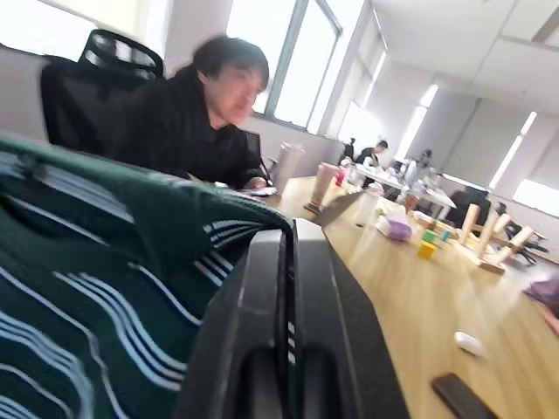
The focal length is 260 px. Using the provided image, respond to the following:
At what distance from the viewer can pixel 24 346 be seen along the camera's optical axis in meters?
0.141

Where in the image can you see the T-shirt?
(96, 261)

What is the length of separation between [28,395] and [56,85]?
3.452 ft

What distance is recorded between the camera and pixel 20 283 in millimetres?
142

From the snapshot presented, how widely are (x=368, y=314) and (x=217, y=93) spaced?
0.891m

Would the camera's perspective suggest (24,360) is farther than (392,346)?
No

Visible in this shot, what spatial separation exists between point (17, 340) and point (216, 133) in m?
0.850

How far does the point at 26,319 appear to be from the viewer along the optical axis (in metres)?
0.143

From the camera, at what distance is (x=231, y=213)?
0.100 meters

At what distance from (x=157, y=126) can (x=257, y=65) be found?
1.146 feet

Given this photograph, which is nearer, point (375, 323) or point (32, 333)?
point (375, 323)

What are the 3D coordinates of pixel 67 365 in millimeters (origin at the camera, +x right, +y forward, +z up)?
(-113, 139, -75)

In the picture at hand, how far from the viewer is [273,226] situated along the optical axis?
0.095 m

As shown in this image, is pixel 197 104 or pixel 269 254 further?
pixel 197 104

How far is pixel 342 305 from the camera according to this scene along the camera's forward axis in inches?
2.43

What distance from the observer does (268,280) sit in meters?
0.067

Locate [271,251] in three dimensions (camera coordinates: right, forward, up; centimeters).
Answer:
(-0.3, 7.7, -0.9)

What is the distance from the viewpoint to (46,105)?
85.3 centimetres
